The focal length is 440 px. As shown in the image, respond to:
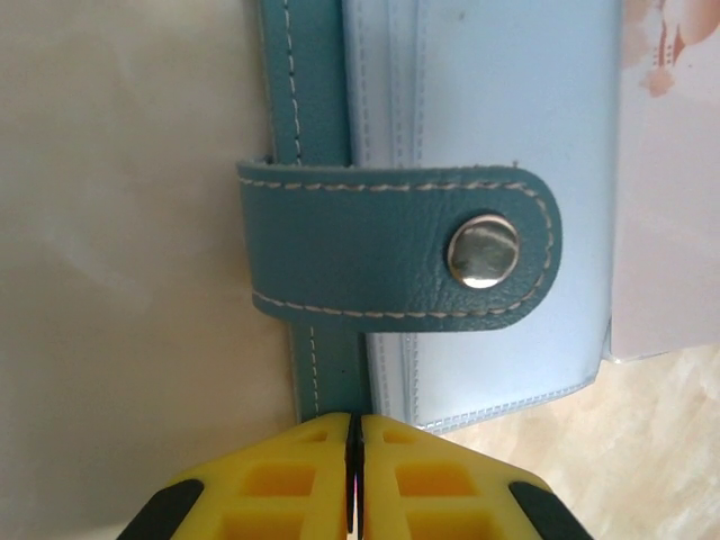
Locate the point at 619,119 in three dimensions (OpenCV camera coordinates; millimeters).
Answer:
(56, -32, 91)

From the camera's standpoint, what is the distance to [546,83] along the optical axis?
0.079 meters

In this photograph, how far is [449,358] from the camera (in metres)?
0.089

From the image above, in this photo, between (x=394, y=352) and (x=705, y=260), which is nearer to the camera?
(x=394, y=352)

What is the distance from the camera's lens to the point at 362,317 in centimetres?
6.2

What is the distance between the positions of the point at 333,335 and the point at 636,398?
0.396ft

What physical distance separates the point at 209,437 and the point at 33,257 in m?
0.044

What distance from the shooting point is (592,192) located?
0.090 meters

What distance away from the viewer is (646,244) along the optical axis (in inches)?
4.09

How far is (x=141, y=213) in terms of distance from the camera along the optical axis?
2.70 inches

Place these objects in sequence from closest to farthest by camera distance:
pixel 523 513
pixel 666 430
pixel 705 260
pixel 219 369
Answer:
1. pixel 523 513
2. pixel 219 369
3. pixel 705 260
4. pixel 666 430

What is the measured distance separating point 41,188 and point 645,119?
115mm

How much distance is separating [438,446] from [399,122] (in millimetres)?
54

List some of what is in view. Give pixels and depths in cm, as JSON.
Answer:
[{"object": "strap", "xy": [360, 253], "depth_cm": 5.9}]

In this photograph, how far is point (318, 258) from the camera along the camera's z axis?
61 mm

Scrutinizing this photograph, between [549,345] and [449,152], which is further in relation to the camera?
[549,345]

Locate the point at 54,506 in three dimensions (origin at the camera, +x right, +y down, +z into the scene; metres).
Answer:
(-0.052, 0.041, 0.077)

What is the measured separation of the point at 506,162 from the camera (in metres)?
0.080
